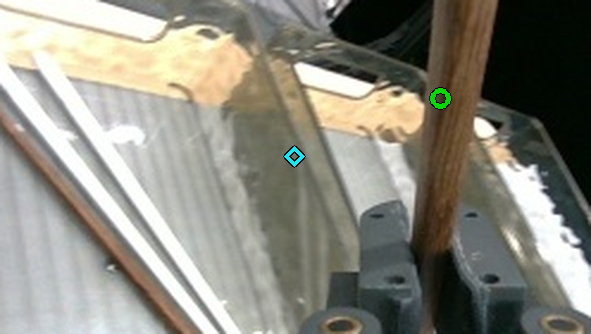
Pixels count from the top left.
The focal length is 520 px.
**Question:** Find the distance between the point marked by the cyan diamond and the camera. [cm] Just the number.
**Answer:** 27.9

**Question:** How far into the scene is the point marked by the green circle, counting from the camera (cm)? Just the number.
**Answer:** 7.3

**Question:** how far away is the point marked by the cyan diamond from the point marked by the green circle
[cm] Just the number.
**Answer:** 20.7

